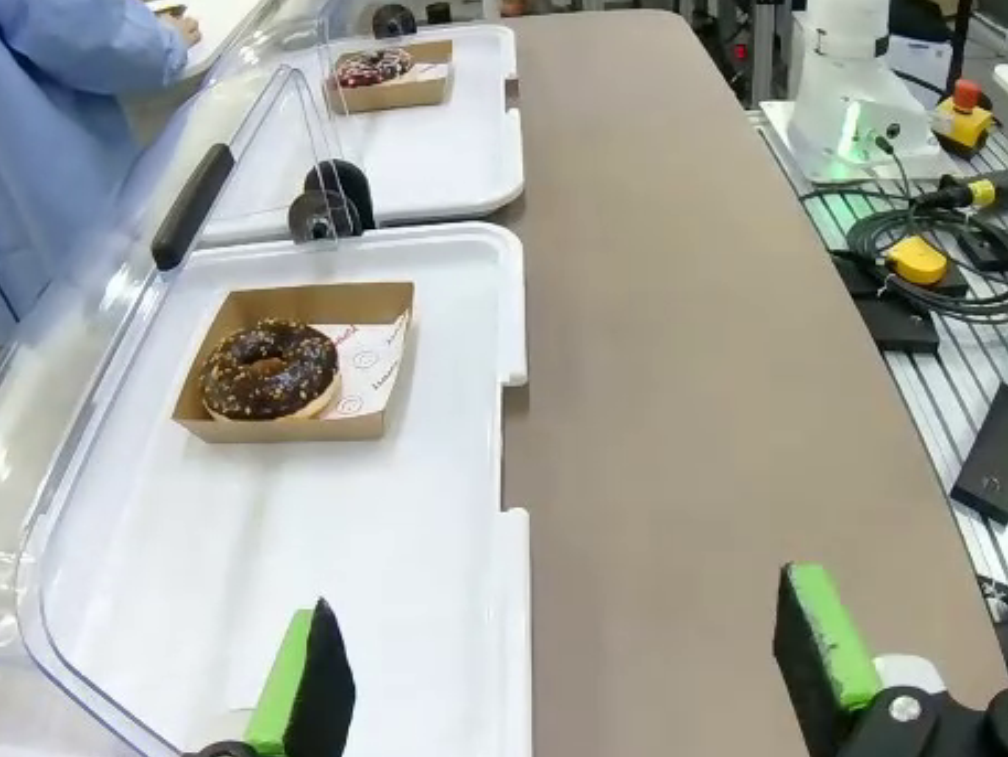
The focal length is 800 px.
**Question:** Would a ruler show the box at x=367, y=318 as wider than 0.32m? Yes or no?
**Answer:** No

**Question:** whats closer to the camera the chocolate donut at x=274, y=369 or the dark sprinkled donut at x=382, y=65
**Answer:** The chocolate donut

**Question:** Guess how far the box at x=367, y=318 is from the lens. Report lengths in meters.
**Answer:** 0.569m

